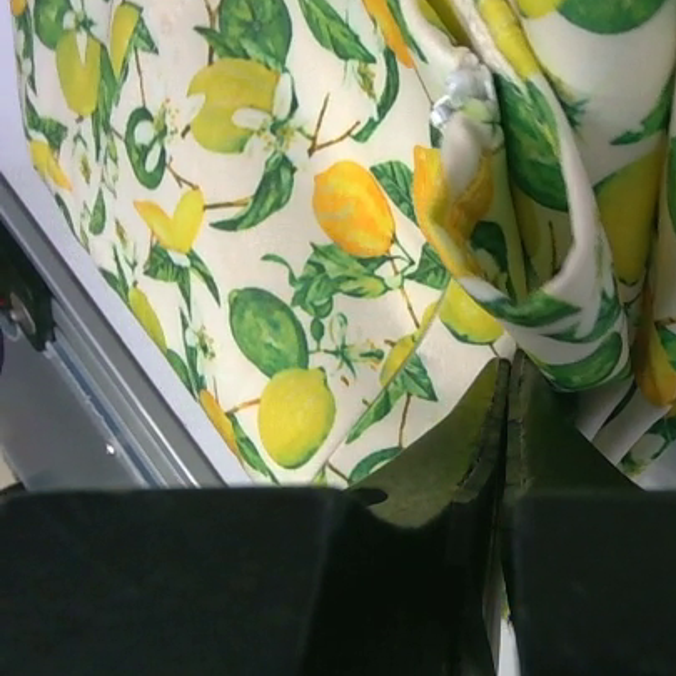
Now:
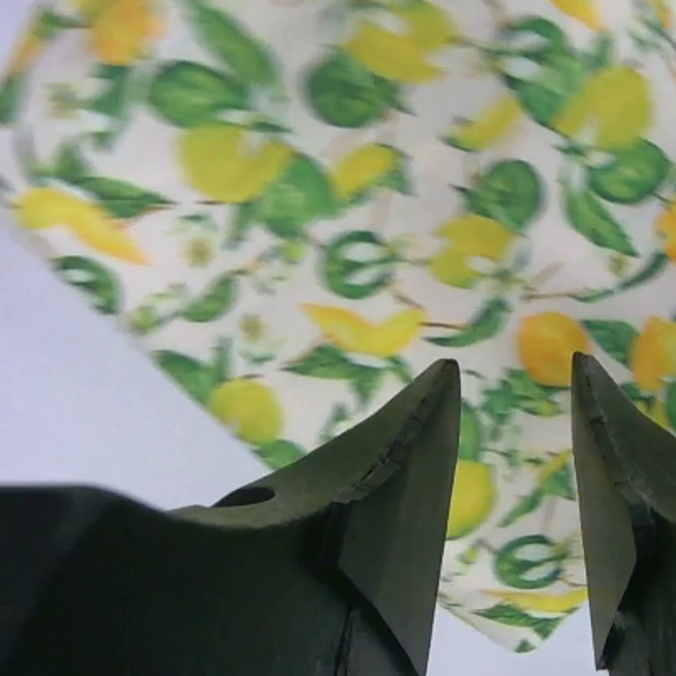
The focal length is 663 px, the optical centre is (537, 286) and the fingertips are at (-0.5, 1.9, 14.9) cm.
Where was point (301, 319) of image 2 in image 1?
[138, 218]
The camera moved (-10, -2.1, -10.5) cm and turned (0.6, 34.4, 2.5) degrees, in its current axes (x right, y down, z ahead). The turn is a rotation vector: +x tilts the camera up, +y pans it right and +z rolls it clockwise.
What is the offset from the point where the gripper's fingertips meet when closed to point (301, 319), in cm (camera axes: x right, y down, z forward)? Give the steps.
In image 1: (138, 218)
Lens distortion: small
Without the rotation = (138, 218) rotated by (-0.6, -34.4, -2.5) degrees = (-920, 208)
Disparity in x = -920 − 301 = -1221 px
Pixels from centre = -920 − 537 = -1457 px
Depth = (focal length × move right − pixels from centre × move ahead) / disparity = (663 × (-10) − (-1457) × (-10.5)) / (-1221) = (-6630 − 15298.5) / (-1221) = -21928.5 / (-1221) = 18.0 cm
Right of the camera = (x − centre x) × depth / focal length = (301 − 537) × 18.0 / 663 = -6.4 cm
Down from the camera = (y − centre y) × depth / focal length = (319 − 286) × 18.0 / 663 = 0.9 cm
From the fingertips = (right, down, depth) − fingertips = (-6.4, 0.9, 18.0) − (-0.5, 1.9, 14.9) = (-5.9, -1.0, 3.1) cm
If I closed now, would that point be between the fingertips? no
